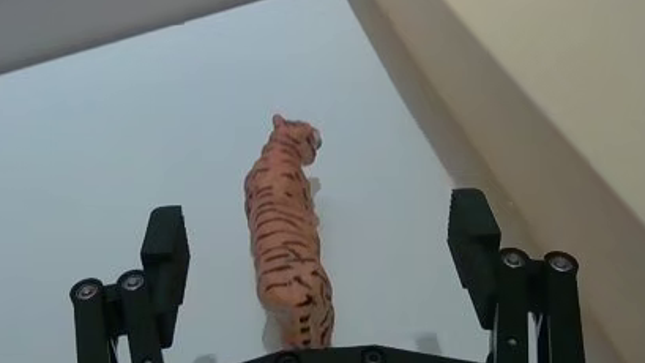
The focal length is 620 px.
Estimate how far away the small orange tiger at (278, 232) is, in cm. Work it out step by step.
Physical size ≈ 2.5 cm
Edge pixels: (249, 235), (318, 230)
Apparent size = sqrt((318 - 249)^2 + (235 - 230)^2) = 69 px
Distance = focal length * physical size / apparent size = 620 * 2.5 / 69 = 22.5 cm
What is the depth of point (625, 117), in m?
0.279
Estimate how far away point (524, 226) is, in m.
0.252
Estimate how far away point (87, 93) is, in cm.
35.3
